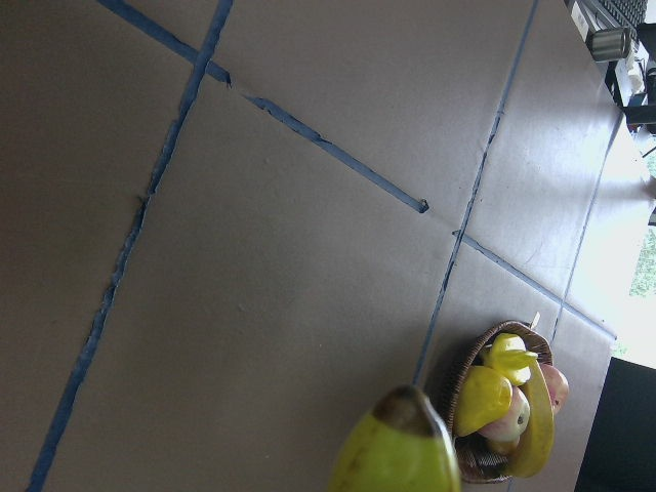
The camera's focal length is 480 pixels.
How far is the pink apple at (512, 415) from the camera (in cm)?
63.4
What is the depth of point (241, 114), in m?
0.374
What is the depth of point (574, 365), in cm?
98.8
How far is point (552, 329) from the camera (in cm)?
87.5
